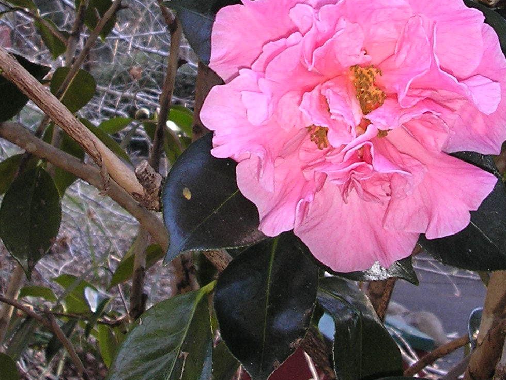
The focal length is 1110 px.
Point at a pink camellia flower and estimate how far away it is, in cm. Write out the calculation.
Pixel: (359, 108)
Edge pixels: (211, 60), (496, 150)
Apparent size = sqrt((496 - 211)^2 + (150 - 60)^2) = 299 px
True size ≈ 11.0 cm
Depth = focal length * true size / apparent size = 1110 * 11.0 / 299 = 40.8 cm
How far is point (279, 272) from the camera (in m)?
0.477
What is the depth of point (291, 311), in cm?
46.7
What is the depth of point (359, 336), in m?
0.563
